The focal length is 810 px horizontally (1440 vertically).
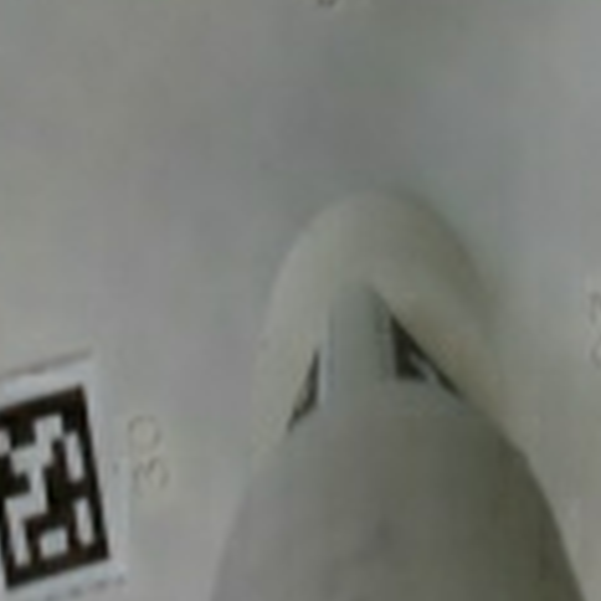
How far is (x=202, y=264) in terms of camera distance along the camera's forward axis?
0.482 feet

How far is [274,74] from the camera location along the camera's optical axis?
141 mm

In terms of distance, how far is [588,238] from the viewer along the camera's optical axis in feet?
0.467

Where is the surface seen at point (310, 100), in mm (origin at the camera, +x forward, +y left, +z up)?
(141, -2, 20)

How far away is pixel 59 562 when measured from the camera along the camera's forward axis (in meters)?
0.158

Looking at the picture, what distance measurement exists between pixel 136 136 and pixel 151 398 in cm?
2.7

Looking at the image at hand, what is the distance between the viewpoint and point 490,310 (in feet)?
0.477

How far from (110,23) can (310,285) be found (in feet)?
0.139

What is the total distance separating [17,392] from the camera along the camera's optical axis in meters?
0.152

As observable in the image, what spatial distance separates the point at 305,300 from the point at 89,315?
40 millimetres

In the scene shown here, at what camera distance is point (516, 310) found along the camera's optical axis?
14.5 cm

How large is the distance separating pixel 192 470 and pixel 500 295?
0.197 ft

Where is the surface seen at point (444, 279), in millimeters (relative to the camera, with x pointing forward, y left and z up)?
(139, -25, 2)

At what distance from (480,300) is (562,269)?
0.049 ft

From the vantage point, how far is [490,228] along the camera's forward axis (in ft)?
0.470

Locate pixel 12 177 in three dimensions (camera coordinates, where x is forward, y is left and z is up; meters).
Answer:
(0.146, 0.050, 0.012)

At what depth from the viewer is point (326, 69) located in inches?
5.52
